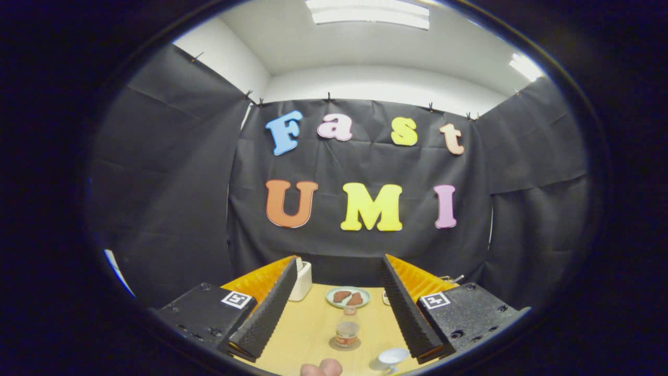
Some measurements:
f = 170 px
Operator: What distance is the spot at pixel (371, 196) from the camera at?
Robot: 957mm
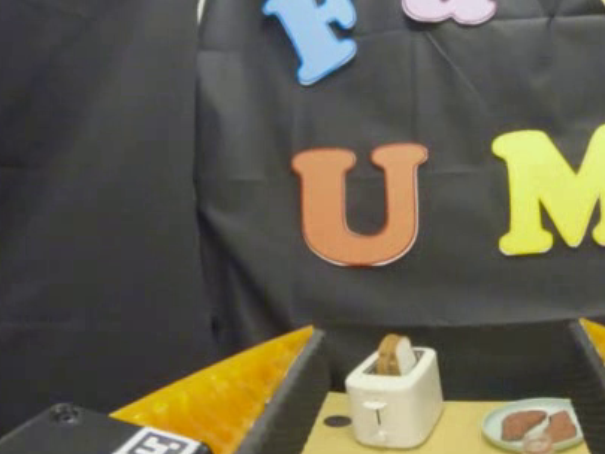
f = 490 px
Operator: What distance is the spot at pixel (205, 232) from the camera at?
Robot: 1250mm
